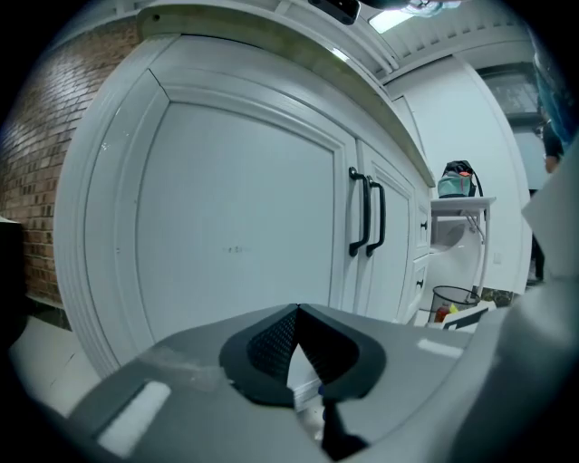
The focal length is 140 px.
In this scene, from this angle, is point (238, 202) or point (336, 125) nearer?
point (238, 202)

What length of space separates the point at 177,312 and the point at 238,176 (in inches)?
4.88

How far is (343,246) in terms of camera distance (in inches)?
6.46

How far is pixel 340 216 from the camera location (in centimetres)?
16.2

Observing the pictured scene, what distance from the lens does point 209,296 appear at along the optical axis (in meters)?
0.10

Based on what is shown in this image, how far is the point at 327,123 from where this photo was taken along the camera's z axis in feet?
0.50

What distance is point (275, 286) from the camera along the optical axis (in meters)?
0.12

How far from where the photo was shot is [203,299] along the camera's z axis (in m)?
0.09

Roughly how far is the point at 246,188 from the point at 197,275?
0.08 meters

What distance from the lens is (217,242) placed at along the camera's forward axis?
10.1 centimetres

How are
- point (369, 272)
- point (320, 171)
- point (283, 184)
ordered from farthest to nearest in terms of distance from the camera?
point (369, 272) > point (320, 171) > point (283, 184)

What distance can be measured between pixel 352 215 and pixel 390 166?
0.609ft

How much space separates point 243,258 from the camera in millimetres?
111

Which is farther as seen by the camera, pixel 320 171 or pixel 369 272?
pixel 369 272

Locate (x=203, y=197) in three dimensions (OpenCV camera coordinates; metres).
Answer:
(-0.067, -0.027, 0.095)

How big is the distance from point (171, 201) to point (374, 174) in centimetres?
27.2

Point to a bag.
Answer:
(456,179)

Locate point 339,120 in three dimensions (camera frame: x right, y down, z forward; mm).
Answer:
(71, -162, 160)
